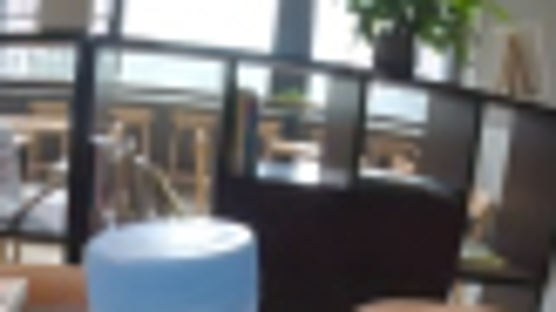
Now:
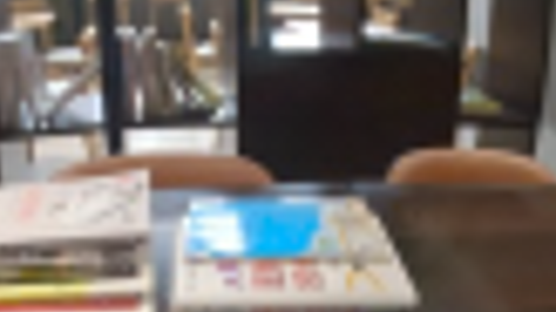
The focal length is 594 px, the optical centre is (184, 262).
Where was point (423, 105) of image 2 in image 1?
[417, 255]
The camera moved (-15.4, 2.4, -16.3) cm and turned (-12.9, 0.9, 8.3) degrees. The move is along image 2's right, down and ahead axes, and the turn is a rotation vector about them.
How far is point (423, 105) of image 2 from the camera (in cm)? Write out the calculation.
Match in image 1: (417, 255)
Lens distortion: too large to triangulate
Estimated depth ≈ 180.7 cm
